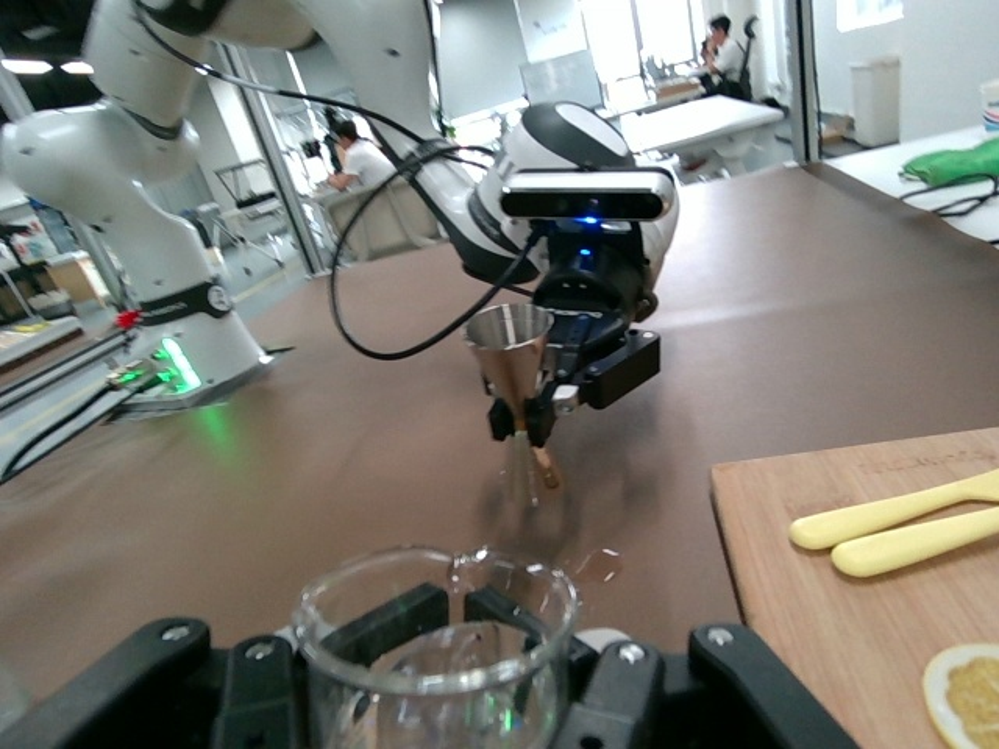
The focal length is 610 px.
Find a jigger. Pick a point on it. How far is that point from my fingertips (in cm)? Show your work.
Where the fingertips would meet: at (463, 597), depth ≈ 16.4 cm
Jigger: at (512, 351), depth ≈ 32.6 cm
Ahead = object depth - fingertip depth = 32.6 - 16.4 = 16.2 cm
Right of the fingertips ≈ 1.6 cm
Down from the fingertips ≈ -7.3 cm
Straight-line distance = √(ahead² + right² + down²) = √(16.2² + 1.6² + (-7.3)²) = 17.8 cm
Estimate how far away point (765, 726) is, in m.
0.09
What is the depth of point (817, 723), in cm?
8.5
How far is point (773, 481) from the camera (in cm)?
36.6
